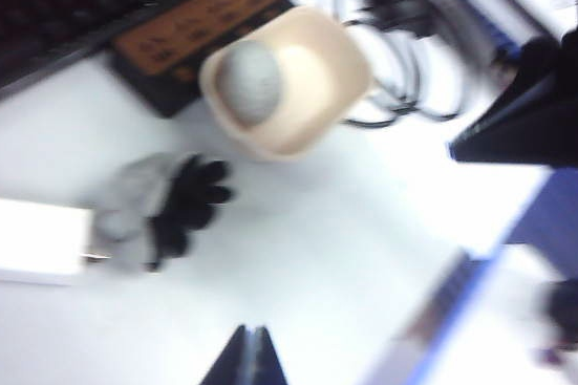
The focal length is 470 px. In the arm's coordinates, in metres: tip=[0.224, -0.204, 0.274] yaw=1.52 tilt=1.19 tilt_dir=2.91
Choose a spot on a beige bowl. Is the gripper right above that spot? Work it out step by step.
Beige bowl: at (325, 71)
Going straight down, the gripper lands: below the image
Offset right in the image ≈ 0.144 m
Offset up in the image ≈ 0.347 m
Image right, in the arm's axes = (cos(yaw), sin(yaw)) = (cos(1.52), sin(1.52)) = (0.051, 0.999)
Image up, in the arm's axes = (-sin(yaw), cos(yaw)) = (-0.999, 0.051)
Move = offset right × image right + offset up × image up = 0.144 × (0.051, 0.999) + 0.347 × (-0.999, 0.051) = (-0.339, 0.162) m
Goal = tip + move = (0.224, -0.204) + (-0.339, 0.162) = (-0.115, -0.042) m
Distance to move = √((-0.339)² + 0.162²) = 0.376 m
Lined up (within 0.02 m)? 0.376 ≥ 0.02, so no
